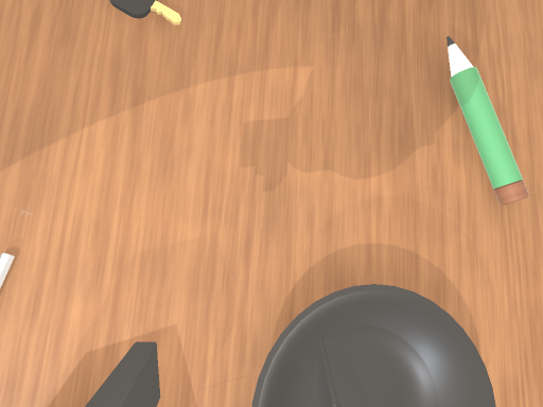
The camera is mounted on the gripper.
For this image, determine the depth of the marker located at (485, 128). Give it in millimetres. Number only.

276

Could you work out the distance between the spot at pixel (346, 33) and the spot at pixel (538, 57) in millimetres? Number only.

151

Give me the direct distance from the marker located at (485, 128) to the spot at pixel (117, 214). Give it in millimetres. Number only.

228

What's the camera's distance to the spot at pixel (117, 214) in millimetres? Number only.

229

I'm trying to figure out if the spot at pixel (538, 57) or the key located at (145, 7) is closer to the camera. Which?

key located at (145, 7)

Give an estimate of the distance between the spot at pixel (28, 207) and the key located at (145, 7). Give it in millimetres. Number only.

130

What is the Euclidean distance between the spot at pixel (37, 145) and the spot at pixel (76, 85) in millimetres? Number only.

39

Looking at this photo, would you say the spot at pixel (346, 33) is nearer to the camera than the spot at pixel (28, 207)?

no

